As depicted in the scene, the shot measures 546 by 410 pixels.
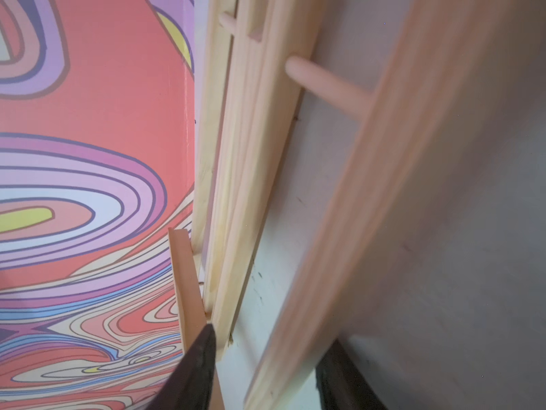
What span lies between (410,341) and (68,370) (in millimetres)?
719

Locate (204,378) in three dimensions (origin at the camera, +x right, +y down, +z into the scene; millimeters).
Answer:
(-23, 55, 77)

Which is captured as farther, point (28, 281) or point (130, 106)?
point (28, 281)

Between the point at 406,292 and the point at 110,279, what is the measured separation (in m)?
0.481

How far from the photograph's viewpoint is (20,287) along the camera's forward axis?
336 mm

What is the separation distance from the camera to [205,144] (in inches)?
7.62

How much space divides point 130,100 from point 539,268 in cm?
33.0

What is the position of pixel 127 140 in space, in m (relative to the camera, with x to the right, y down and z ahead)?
(-0.184, -0.076, 0.285)

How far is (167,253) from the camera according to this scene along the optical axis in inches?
16.74

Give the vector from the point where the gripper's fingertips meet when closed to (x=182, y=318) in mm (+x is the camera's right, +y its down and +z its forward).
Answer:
(-81, 46, 112)

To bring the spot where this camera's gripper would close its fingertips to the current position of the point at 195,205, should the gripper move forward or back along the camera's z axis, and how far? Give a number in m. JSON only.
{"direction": "forward", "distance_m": 0.144}

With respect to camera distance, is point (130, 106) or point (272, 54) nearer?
point (272, 54)

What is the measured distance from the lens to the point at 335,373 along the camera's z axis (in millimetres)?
68

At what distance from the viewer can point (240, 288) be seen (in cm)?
15.6

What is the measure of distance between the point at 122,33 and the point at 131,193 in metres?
0.186

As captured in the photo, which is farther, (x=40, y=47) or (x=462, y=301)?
(x=40, y=47)

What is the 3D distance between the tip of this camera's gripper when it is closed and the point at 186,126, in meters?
0.282

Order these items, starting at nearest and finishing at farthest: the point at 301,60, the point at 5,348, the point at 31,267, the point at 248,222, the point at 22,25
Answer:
the point at 301,60 < the point at 248,222 < the point at 22,25 < the point at 31,267 < the point at 5,348

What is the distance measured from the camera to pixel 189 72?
0.268 m

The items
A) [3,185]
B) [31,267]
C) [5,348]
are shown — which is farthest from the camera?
[5,348]

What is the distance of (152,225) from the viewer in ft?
1.232

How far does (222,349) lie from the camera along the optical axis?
0.209 m

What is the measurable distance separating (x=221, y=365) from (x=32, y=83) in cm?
39.0

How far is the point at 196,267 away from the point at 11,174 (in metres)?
0.231

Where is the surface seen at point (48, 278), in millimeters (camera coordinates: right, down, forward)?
(-351, 108, 348)

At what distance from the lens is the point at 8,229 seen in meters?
0.283

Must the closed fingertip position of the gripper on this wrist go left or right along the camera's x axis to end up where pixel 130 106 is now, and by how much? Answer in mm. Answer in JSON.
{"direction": "left", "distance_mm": 165}
